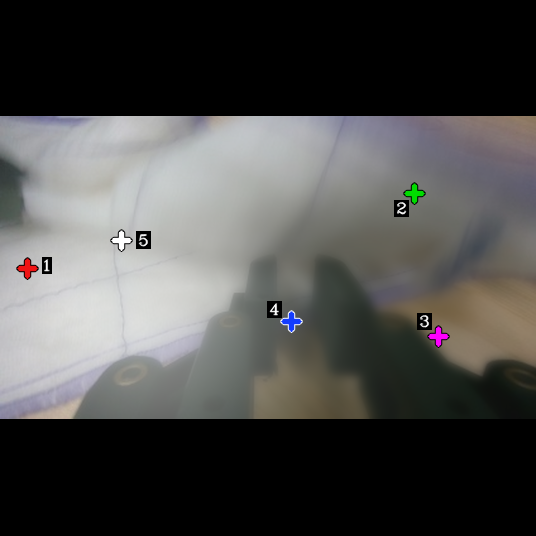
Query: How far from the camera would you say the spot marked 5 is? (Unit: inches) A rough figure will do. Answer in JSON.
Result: {"result_in": 4}
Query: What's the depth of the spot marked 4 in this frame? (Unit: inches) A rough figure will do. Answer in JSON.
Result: {"result_in": 4}
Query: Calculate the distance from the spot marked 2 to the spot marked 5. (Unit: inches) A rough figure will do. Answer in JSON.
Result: {"result_in": 5}
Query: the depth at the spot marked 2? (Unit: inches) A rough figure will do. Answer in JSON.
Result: {"result_in": 4}
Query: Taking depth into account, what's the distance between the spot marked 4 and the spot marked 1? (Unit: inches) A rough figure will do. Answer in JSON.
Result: {"result_in": 4}
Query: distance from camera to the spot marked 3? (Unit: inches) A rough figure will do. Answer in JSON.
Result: {"result_in": 4}
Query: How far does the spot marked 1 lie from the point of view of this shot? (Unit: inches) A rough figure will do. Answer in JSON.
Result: {"result_in": 4}
